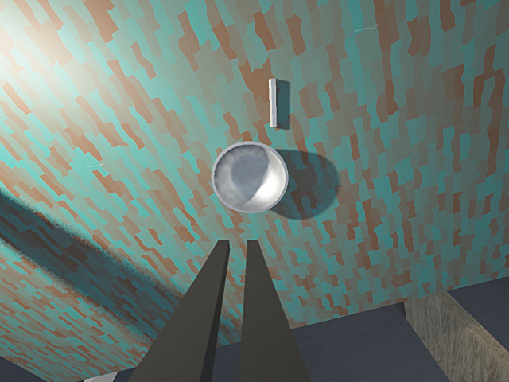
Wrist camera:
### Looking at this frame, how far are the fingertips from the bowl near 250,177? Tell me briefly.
Around 5.1 inches to the bowl near 250,177.

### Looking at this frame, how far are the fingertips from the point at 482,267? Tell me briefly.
Around 16.3 inches to the point at 482,267.

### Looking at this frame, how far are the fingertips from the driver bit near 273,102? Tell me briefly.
Around 5.9 inches to the driver bit near 273,102.

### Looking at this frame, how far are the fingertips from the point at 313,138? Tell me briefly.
Around 6.2 inches to the point at 313,138.

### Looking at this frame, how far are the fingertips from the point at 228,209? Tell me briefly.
Around 5.8 inches to the point at 228,209.

